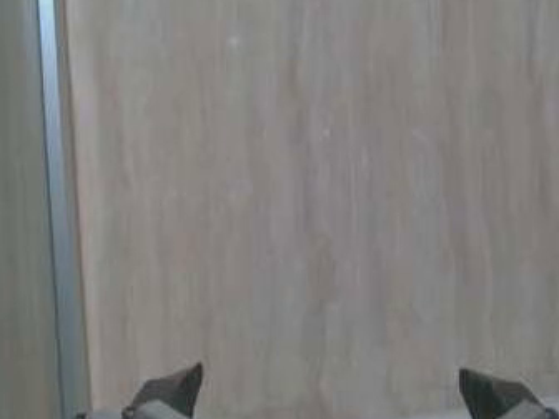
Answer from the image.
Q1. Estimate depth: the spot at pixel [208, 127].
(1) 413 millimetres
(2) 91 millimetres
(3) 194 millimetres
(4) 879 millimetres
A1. 4

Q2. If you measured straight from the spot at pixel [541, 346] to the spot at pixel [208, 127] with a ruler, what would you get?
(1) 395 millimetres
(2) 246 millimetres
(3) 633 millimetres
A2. 3

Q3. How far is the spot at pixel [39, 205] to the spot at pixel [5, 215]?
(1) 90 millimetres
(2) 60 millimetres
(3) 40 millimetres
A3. 1

